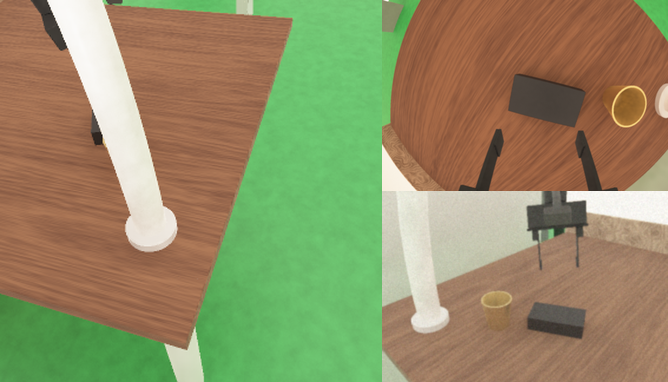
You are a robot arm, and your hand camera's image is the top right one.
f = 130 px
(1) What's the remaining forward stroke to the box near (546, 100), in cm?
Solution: 11.5 cm
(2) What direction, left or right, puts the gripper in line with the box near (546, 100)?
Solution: Right
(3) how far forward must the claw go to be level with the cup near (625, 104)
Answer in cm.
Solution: 11.4 cm
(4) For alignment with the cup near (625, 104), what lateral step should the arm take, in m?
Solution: 0.179 m to the right
